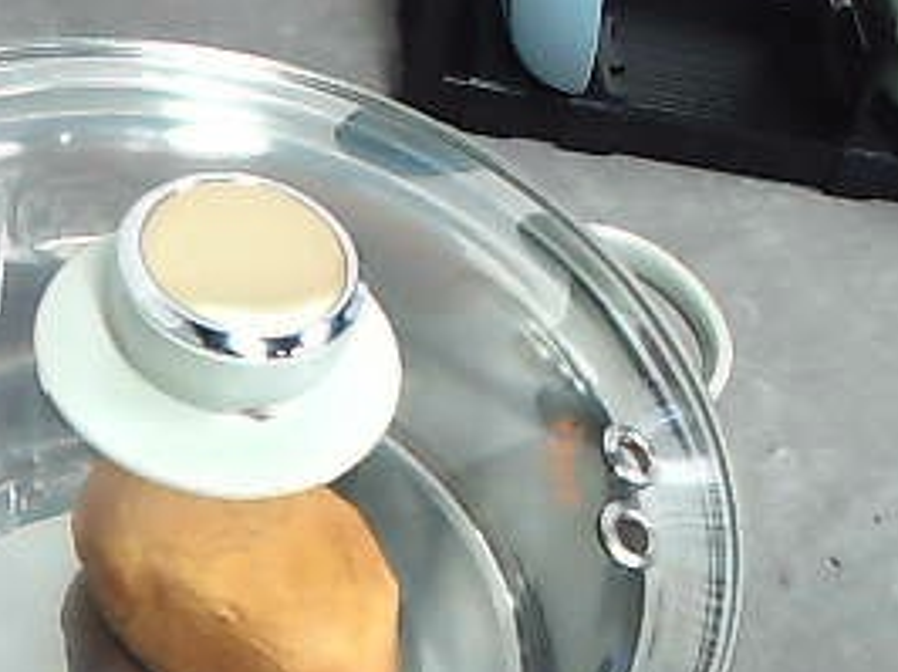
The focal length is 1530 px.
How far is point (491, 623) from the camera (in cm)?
43.4
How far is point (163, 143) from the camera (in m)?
0.398
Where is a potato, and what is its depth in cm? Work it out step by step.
Position in the image: (254, 602)
Opposite edges: (94, 598), (395, 635)
Apparent size = √((395 − 94)² + (635 − 598)²) = 303 px
Actual size ≈ 7.3 cm
Depth = focal length × actual size / apparent size = 1530 × 7.3 / 303 = 36.9 cm
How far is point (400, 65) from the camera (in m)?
0.650
